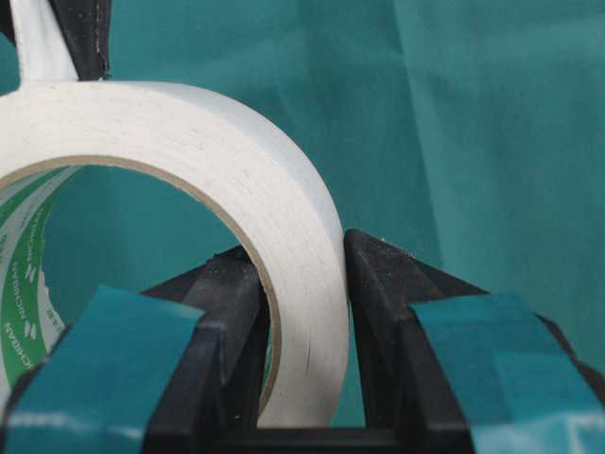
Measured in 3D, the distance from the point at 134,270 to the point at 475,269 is 20 centimeters.
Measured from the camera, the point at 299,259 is 12 centimeters away.
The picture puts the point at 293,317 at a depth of 13 centimeters.
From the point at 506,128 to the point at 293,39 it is 13 centimeters.
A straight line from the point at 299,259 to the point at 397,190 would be 23 centimeters long.
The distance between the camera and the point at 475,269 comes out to 34 centimeters.
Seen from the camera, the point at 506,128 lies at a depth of 34 centimeters.
